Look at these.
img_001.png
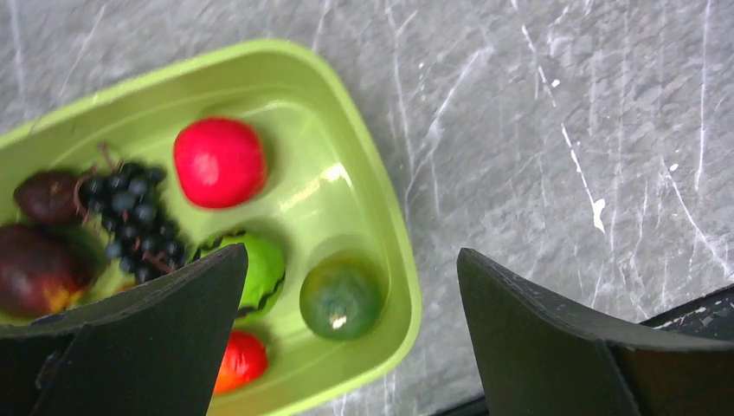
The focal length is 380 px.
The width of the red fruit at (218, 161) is 6.7 cm.
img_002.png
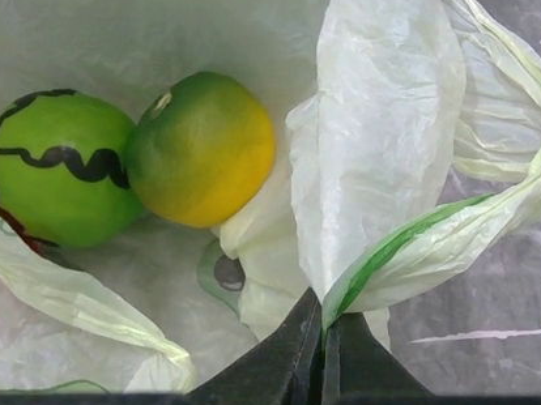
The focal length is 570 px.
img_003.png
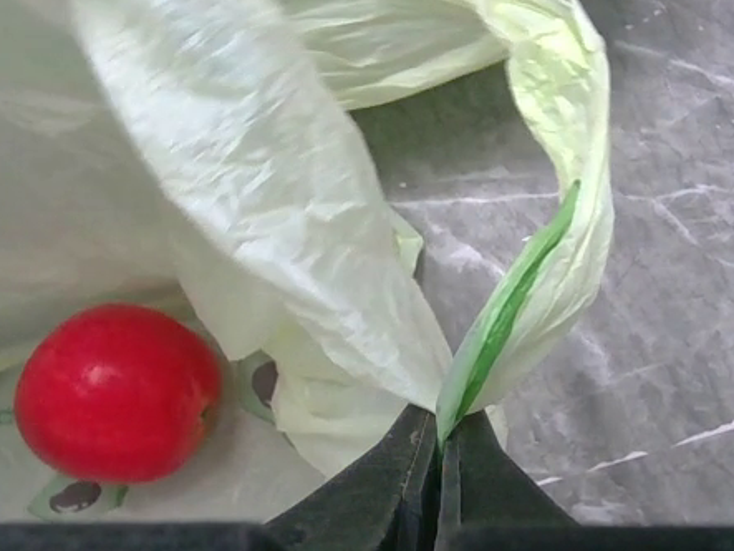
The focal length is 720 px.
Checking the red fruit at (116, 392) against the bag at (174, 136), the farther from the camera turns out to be the red fruit.
